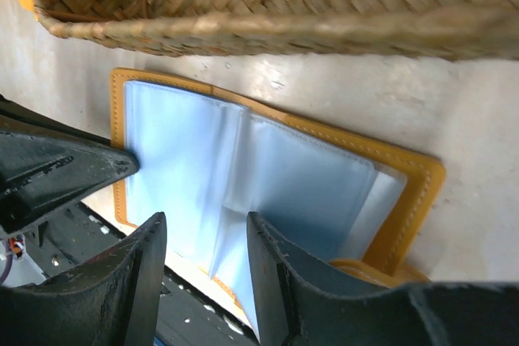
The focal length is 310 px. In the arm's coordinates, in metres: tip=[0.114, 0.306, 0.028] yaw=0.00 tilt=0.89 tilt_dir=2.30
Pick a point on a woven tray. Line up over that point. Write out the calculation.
Woven tray: at (450, 29)
Where the gripper would land: (225, 209)
Error right in the picture ≈ 0.086 m
Error up in the picture ≈ 0.066 m
Picture right, in the arm's axes = (cos(yaw), sin(yaw)) = (cos(0.00), sin(0.00)) = (1.000, 0.000)
Picture up, in the arm's axes = (-sin(yaw), cos(yaw)) = (0.000, 1.000)
Move = error right · picture right + error up · picture up = 0.086 · (1.000, 0.000) + 0.066 · (0.000, 1.000) = (0.086, 0.066) m
New position = tip + move = (0.114, 0.306) + (0.086, 0.066) = (0.200, 0.372) m
Distance to move = √(0.086² + 0.066²) = 0.108 m
Lined up before the move (within 0.02 m)? 0.108 ≥ 0.02, so no
